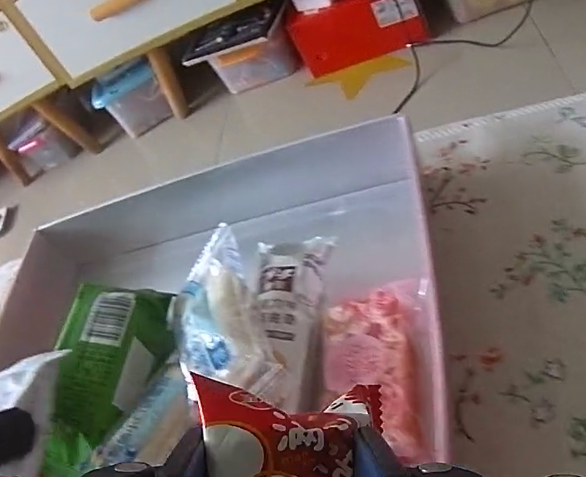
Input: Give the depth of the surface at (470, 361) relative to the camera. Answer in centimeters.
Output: 24 centimeters.
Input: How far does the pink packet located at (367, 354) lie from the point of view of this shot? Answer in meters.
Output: Approximately 0.23 meters.
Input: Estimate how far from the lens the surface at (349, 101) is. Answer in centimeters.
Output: I'd estimate 94 centimeters.
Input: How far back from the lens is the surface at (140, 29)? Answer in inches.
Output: Estimated at 38 inches.
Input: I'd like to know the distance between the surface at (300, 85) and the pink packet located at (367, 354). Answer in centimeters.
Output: Somewhere around 86 centimeters.
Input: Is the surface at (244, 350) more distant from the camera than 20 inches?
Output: no
